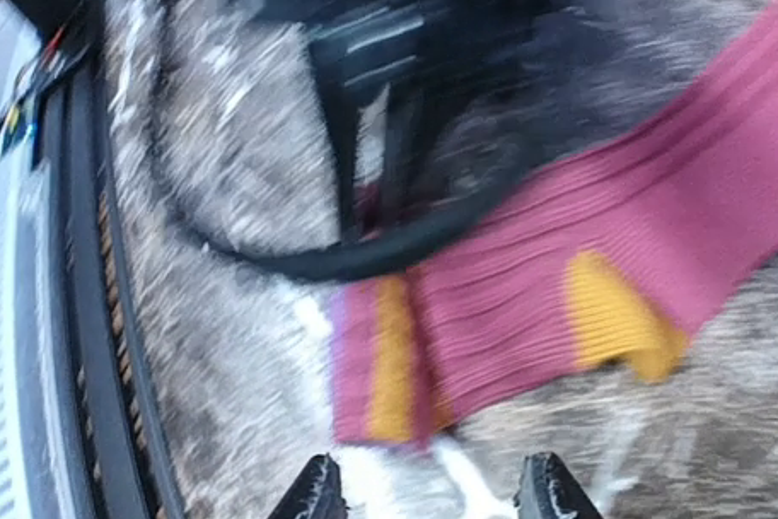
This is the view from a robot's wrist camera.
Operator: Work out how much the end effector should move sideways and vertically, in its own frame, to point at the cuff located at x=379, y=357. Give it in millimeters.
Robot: left: 16; down: 28
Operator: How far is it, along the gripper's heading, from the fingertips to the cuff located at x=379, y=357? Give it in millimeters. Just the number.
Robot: 64
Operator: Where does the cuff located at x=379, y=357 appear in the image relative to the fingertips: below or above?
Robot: above
